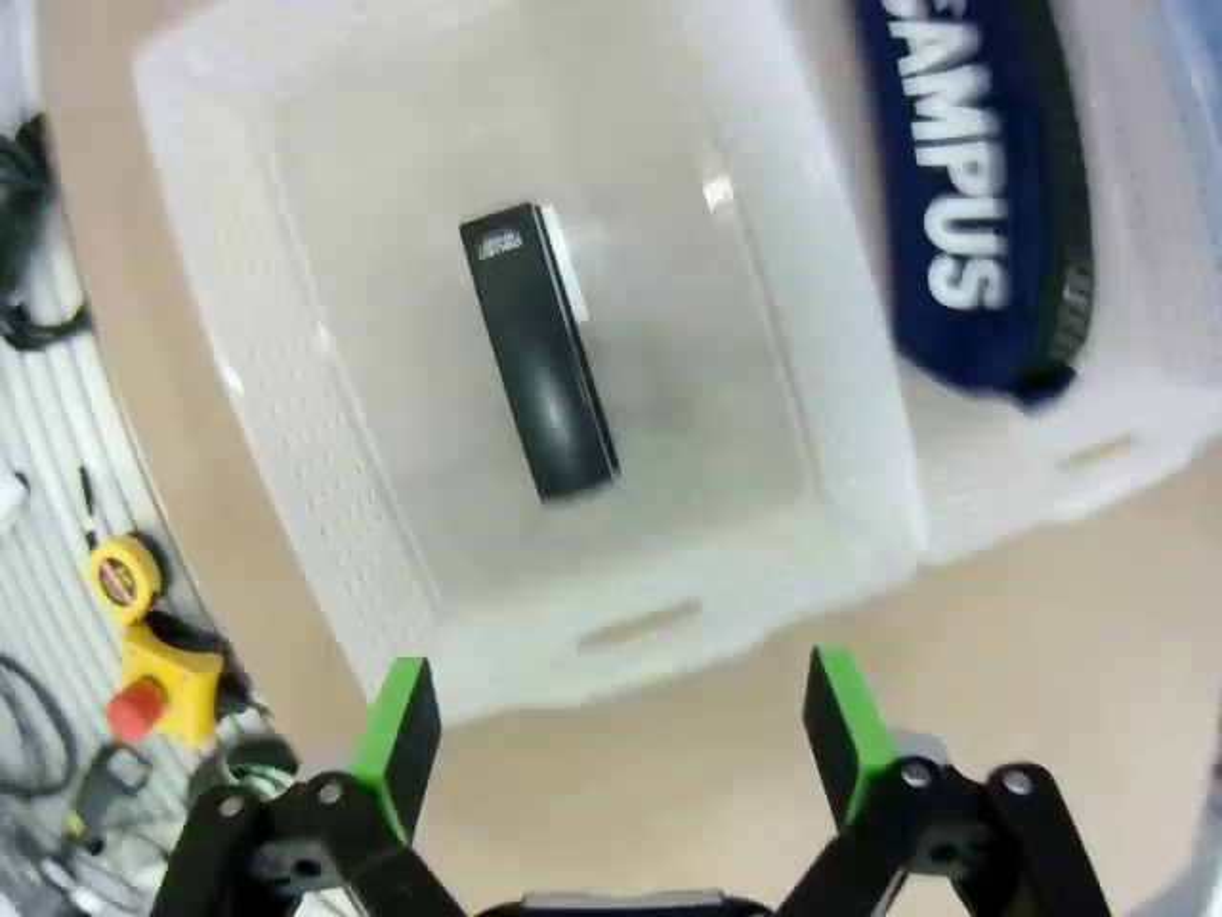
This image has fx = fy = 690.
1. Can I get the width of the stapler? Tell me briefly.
The stapler: about 1.3 inches.
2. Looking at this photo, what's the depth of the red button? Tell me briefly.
15.6 inches from the camera.
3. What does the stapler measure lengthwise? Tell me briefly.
Roughly 4.3 inches.
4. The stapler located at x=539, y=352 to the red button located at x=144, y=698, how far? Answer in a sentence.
I get 15.6 inches.
